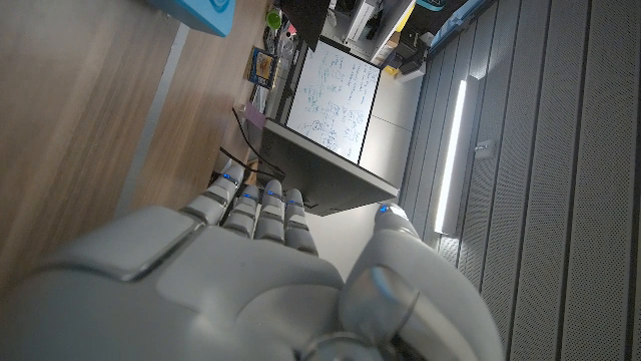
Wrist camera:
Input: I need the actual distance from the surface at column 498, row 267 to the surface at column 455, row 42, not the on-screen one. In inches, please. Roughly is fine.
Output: 83
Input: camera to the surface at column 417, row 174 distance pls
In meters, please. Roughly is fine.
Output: 2.33
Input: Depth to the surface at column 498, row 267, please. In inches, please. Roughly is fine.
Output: 53
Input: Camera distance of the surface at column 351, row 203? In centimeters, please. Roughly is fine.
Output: 70
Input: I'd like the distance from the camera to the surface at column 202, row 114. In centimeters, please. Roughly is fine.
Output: 34
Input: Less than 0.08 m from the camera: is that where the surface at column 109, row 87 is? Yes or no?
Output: No
